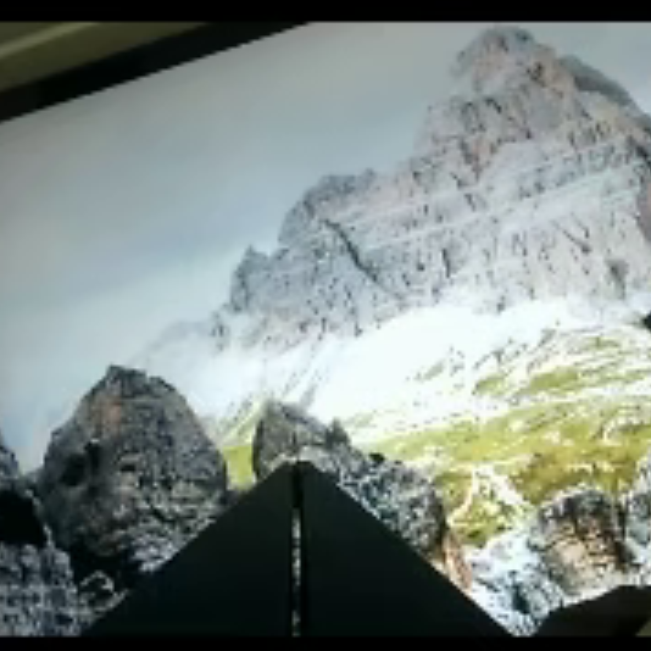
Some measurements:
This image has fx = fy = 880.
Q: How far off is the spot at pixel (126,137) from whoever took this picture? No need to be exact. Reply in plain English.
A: Estimated at 89 centimetres.
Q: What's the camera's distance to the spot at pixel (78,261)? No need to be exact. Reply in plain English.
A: Looks like 84 centimetres.
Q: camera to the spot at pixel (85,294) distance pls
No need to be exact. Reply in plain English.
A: The spot at pixel (85,294) sits about 82 centimetres away.
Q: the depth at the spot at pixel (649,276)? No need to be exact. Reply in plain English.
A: It's 68 centimetres away.
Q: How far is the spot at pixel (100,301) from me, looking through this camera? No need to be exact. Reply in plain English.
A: It's 81 centimetres away.
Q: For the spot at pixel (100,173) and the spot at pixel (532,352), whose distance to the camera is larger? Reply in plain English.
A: The spot at pixel (100,173) sits farther back.
